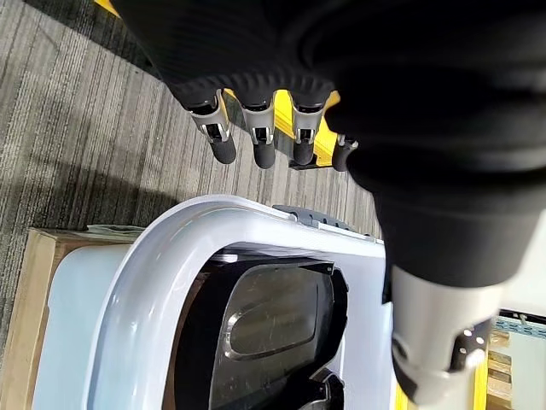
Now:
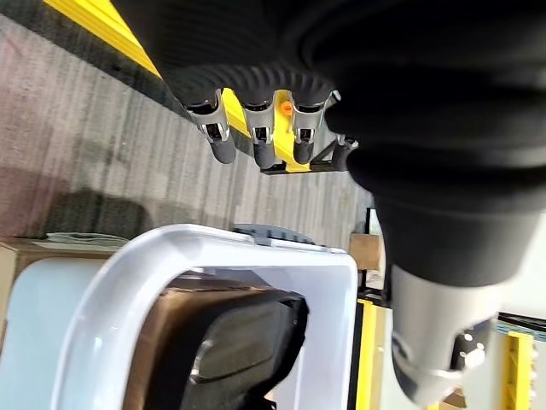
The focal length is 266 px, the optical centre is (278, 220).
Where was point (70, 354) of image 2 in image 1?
[105, 335]
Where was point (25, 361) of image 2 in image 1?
[63, 349]
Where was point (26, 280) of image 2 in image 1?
[65, 268]
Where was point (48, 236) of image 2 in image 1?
[88, 227]
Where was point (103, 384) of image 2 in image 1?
[142, 372]
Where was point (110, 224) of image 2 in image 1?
[146, 217]
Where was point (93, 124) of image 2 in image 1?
[128, 118]
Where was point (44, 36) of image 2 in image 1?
[81, 32]
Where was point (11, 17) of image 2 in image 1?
[49, 14]
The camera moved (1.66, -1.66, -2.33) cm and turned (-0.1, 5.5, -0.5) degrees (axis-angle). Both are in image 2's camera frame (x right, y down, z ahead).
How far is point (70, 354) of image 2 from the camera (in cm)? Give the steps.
Match in image 1: (105, 335)
Lens distortion: small
With the camera's turn undone = (105, 335) rotated by (0.1, -5.5, 0.5) degrees = (65, 341)
Parallax in y = 341 - 354 = -13 px
Pixels from centre = 341 - 220 = 121 px
Depth = (focal length · move down - pixels from centre · move ahead) / parallax = (266 · (-1.66) - 121 · (-2.33)) / (-13) = (-441.56 - (-281.93)) / (-13) = -159.63 / (-13) = 12.3 cm
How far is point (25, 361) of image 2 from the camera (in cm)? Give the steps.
Match in image 1: (63, 349)
Lens distortion: small
With the camera's turn undone = (63, 349) rotated by (0.1, -5.5, 0.5) degrees = (16, 358)
Parallax in x = 16 - 25 = -9 px, too small to triangulate
Depth ≈ 25.3 cm
